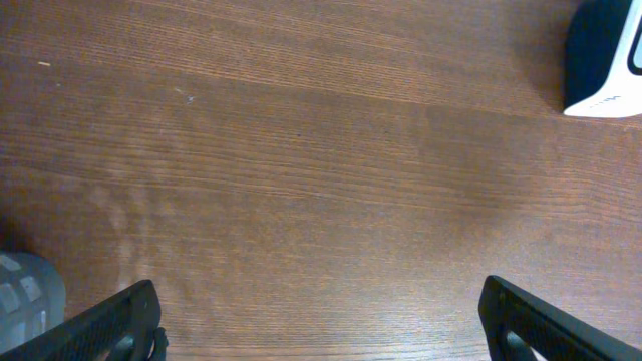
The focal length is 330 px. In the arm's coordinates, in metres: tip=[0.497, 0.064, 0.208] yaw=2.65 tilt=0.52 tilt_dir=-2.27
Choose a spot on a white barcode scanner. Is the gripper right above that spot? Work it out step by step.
White barcode scanner: pixel (603, 91)
Where the gripper would land: (293, 228)
Error right in the image ≈ 0.280 m
Error up in the image ≈ 0.129 m
Image right, in the arm's axes = (cos(yaw), sin(yaw)) = (cos(2.65), sin(2.65)) = (-0.882, 0.472)
Image up, in the arm's axes = (-sin(yaw), cos(yaw)) = (-0.472, -0.882)
Move = error right * image right + error up * image up = 0.280 * (-0.882, 0.472) + 0.129 * (-0.472, -0.882) = (-0.308, 0.018) m
Goal = tip + move = (0.497, 0.064) + (-0.308, 0.018) = (0.189, 0.082) m
Distance to move = sqrt((-0.308)^2 + 0.018^2) = 0.309 m
Lined up (within 0.02 m)? 0.309 >= 0.02, so no
